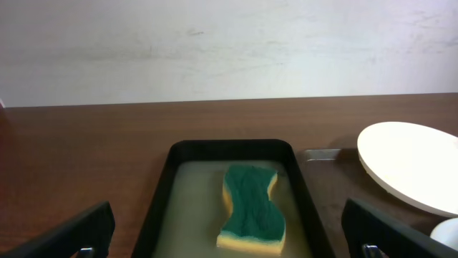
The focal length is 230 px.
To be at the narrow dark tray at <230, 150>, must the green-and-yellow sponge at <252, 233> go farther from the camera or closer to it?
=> Farther.
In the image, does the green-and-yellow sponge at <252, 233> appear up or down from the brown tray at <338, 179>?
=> Down.
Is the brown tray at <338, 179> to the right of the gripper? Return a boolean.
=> True
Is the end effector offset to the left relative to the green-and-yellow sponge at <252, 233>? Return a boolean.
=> True
